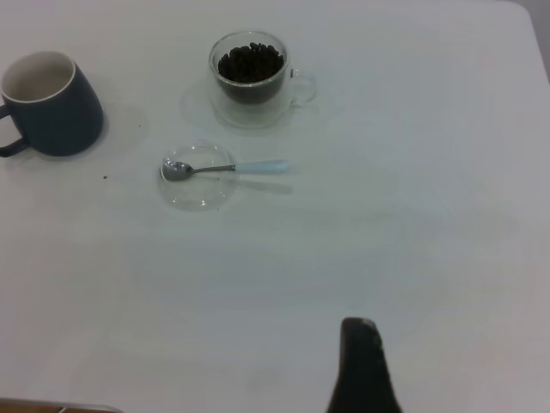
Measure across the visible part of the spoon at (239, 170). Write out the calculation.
Real size ≈ 14.2 cm
Edge pixels: (161, 170), (287, 170)
Size in pixels = 287 - 161 = 126 px
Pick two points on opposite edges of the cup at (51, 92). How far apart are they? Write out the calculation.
Real size ≈ 11.1 cm
Edge pixels: (51, 52), (51, 155)
Size in pixels = 155 - 52 = 103 px
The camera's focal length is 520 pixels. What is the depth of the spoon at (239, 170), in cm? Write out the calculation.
Depth = focal length × real size / size in pixels = 520 × 14.2 / 126 = 58.6 cm
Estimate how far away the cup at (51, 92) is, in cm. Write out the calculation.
Depth = focal length × real size / size in pixels = 520 × 11.1 / 103 = 56.0 cm
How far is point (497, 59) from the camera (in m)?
0.661
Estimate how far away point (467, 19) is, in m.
0.703
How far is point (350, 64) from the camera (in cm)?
66.7
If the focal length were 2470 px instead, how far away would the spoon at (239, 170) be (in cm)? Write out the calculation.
Depth = focal length × real size / size in pixels = 2470 × 14.2 / 126 = 278.4 cm
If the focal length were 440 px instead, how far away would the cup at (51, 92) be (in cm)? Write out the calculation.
Depth = focal length × real size / size in pixels = 440 × 11.1 / 103 = 47.4 cm
